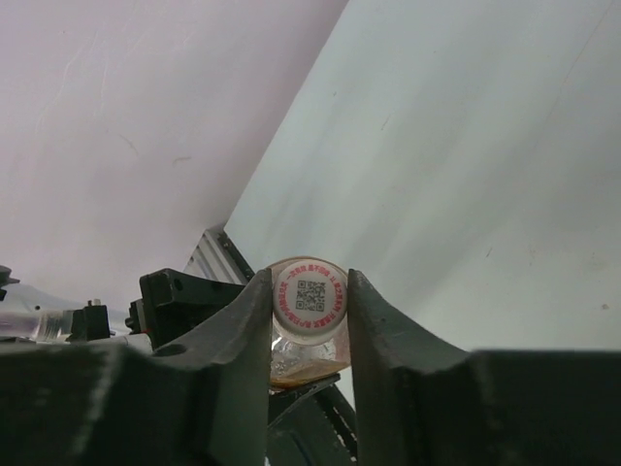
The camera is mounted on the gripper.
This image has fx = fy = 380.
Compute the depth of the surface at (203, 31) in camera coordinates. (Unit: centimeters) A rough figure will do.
63
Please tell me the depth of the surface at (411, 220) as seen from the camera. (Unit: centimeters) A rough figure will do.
46
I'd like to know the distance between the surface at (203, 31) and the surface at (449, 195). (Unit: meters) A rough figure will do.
0.49
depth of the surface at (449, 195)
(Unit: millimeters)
432
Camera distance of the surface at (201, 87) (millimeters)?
671
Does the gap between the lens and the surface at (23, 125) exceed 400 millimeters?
Yes
